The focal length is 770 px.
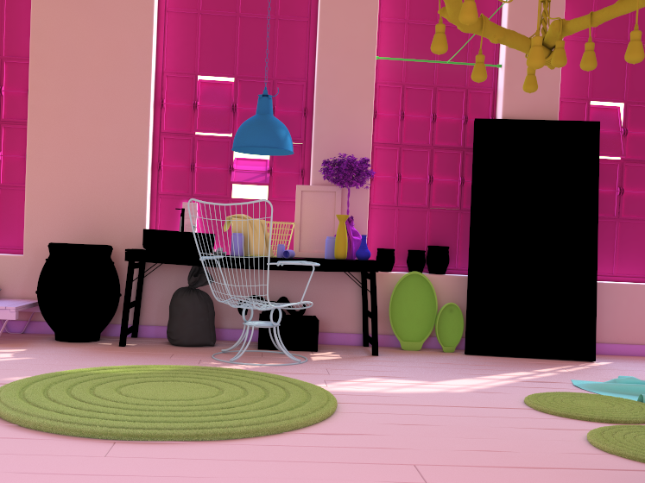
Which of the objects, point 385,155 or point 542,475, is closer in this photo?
point 542,475

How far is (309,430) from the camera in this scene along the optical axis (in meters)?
3.73

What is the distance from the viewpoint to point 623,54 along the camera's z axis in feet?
25.0

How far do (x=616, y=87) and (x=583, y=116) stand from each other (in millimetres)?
445

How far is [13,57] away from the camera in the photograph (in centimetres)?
718

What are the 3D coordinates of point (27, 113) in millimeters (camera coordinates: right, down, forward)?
(-2743, -1188, 7180)

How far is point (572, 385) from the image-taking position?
551 cm

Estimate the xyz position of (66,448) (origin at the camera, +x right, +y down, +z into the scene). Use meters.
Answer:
(-1.09, 0.88, 3.22)

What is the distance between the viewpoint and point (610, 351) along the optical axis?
7.36 m

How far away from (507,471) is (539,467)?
0.17 meters

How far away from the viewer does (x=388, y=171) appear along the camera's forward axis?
24.4 ft

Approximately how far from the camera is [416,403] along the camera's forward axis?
4.54m

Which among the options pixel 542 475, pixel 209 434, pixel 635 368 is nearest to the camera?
pixel 542 475

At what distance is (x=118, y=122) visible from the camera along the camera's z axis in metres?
7.04

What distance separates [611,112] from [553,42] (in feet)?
8.78

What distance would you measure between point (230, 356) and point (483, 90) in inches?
142

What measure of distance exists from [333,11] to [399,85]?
0.93m

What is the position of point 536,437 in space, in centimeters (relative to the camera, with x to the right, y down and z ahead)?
(108, 99, 382)

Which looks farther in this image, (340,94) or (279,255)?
(340,94)

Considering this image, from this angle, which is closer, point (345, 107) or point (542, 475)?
point (542, 475)

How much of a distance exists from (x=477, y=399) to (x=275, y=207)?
3.26m

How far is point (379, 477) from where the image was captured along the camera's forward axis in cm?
301

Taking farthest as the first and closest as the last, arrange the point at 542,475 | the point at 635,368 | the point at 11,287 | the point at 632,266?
the point at 632,266 → the point at 11,287 → the point at 635,368 → the point at 542,475
